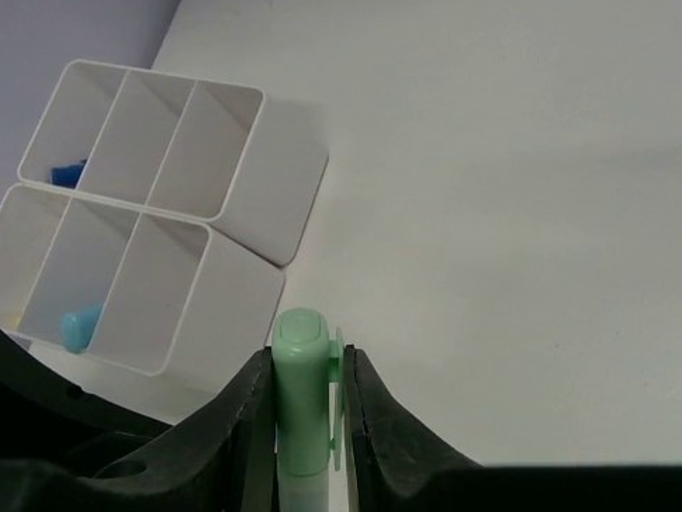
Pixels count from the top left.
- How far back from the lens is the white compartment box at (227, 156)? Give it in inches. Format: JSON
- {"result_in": 15.1}
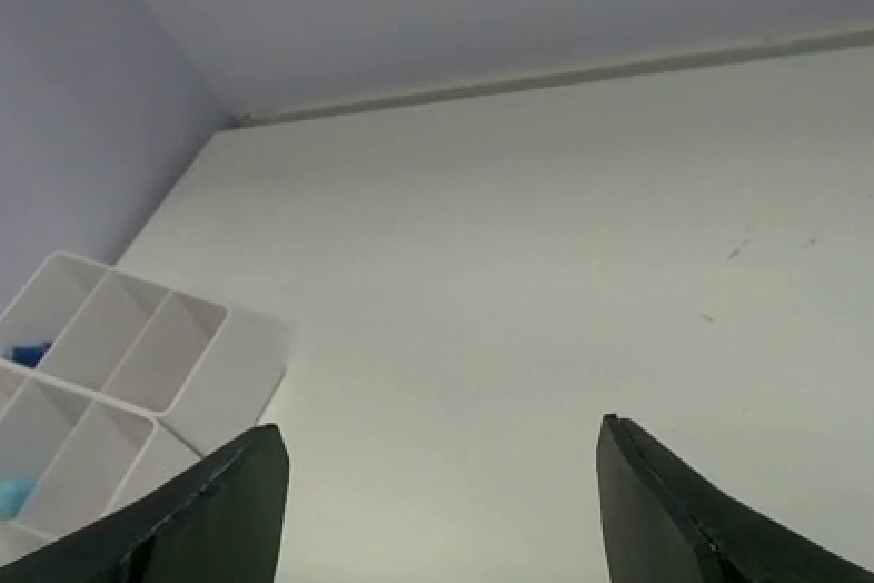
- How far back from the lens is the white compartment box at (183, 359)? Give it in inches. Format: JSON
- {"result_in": 25.1}
